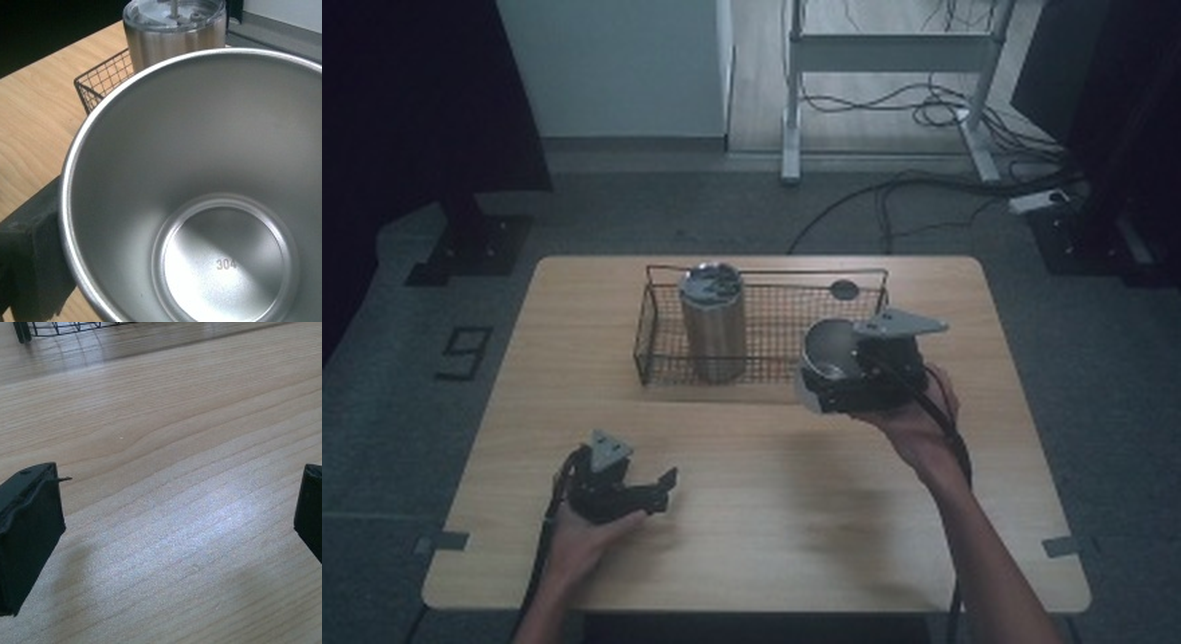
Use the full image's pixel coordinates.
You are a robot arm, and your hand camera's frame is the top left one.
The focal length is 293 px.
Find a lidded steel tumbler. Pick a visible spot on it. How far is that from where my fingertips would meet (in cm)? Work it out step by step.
Where the fingertips would meet: pixel (229, 177), depth ~ 11.2 cm
Lidded steel tumbler: pixel (173, 27), depth ~ 22.0 cm
Ahead = object depth - fingertip depth = 22.0 - 11.2 = 10.8 cm
Right of the fingertips ~ -3.3 cm
Down from the fingertips ~ -10.7 cm
Distance = sqrt(ahead**2 + right**2 + down**2) = sqrt(10.8**2 + (-3.3)**2 + (-10.7)**2) = 15.6 cm
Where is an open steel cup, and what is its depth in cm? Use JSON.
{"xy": [245, 202], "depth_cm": 11.2}
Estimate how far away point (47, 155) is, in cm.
36.2
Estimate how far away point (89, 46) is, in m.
0.539
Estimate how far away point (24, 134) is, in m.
0.388
